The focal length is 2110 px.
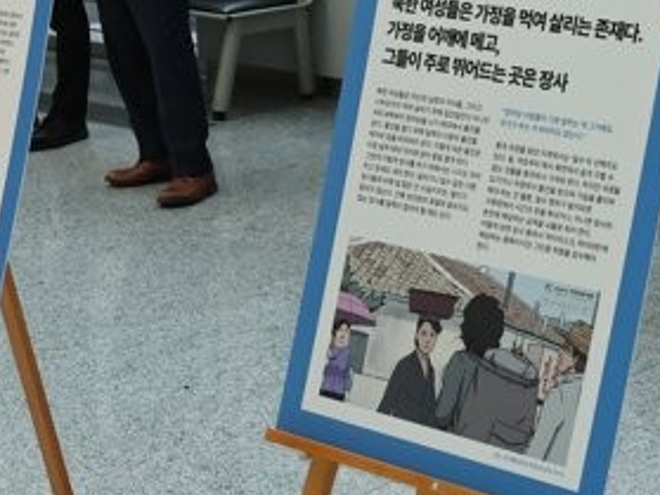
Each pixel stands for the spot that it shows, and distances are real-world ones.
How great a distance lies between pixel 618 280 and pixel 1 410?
2.41m

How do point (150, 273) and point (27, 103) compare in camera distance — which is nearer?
point (27, 103)

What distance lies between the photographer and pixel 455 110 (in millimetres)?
2851

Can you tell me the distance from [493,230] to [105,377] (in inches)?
92.5

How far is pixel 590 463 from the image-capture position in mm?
2707

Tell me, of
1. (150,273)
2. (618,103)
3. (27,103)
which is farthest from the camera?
(150,273)

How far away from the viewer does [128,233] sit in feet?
20.5

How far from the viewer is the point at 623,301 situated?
8.80ft

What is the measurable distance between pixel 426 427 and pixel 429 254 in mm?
234

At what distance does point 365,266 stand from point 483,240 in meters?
0.20

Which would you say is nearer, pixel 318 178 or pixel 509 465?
pixel 509 465

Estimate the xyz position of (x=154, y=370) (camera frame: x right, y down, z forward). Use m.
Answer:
(-0.42, 0.29, 5.04)

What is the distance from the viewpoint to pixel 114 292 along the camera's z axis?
5.67 metres

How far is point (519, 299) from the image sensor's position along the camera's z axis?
9.11 feet

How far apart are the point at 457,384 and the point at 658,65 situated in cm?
51

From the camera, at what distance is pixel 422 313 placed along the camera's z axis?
2.88m

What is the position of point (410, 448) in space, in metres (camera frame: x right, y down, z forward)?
(0.11, 0.27, 2.88)

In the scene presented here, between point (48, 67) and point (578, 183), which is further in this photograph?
point (48, 67)

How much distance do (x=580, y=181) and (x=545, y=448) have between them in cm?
35

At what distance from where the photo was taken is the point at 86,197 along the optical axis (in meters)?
6.65

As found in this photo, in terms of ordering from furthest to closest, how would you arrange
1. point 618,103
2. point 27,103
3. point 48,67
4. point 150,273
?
1. point 48,67
2. point 150,273
3. point 27,103
4. point 618,103

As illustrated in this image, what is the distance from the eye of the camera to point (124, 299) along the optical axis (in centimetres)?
560

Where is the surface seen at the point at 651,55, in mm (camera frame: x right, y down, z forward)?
(403, -241, 2666)
